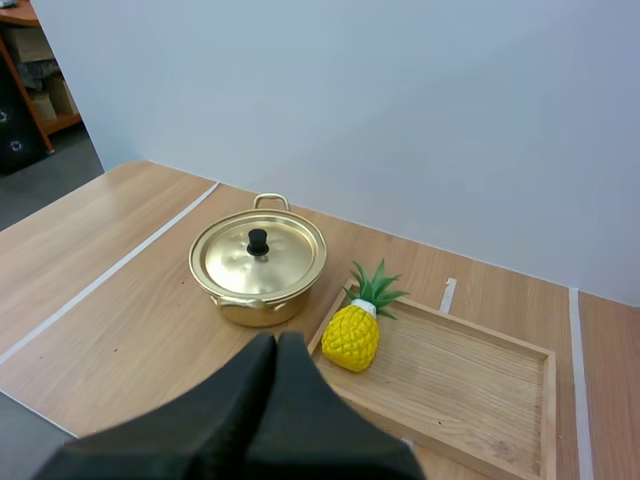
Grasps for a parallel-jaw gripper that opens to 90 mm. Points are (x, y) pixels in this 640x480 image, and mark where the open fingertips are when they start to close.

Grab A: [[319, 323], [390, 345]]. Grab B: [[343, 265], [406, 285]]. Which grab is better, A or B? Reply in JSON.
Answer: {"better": "A", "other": "off_balance"}

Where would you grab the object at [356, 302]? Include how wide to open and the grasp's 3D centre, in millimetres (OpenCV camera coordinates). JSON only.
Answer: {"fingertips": [[318, 326], [388, 339]], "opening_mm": 81, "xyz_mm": [34, 102, 441]}

